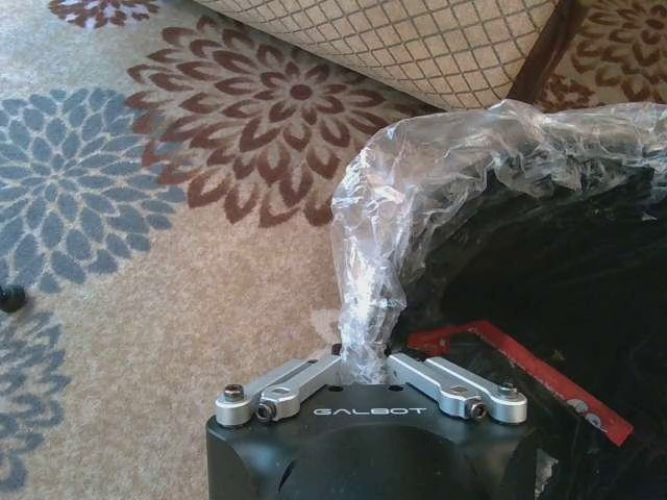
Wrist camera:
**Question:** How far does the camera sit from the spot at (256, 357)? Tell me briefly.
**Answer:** The z-distance from the camera to the spot at (256, 357) is 0.488 m.

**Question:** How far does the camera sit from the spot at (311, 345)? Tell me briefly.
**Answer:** The z-distance from the camera to the spot at (311, 345) is 0.501 m.

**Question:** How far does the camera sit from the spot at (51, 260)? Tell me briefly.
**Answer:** The z-distance from the camera to the spot at (51, 260) is 0.526 m.

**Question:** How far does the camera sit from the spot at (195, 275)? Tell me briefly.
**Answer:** The z-distance from the camera to the spot at (195, 275) is 0.533 m.

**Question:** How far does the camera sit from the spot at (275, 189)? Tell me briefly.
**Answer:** The z-distance from the camera to the spot at (275, 189) is 0.609 m.

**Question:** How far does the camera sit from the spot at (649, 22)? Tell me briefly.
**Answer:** The z-distance from the camera to the spot at (649, 22) is 0.912 m.

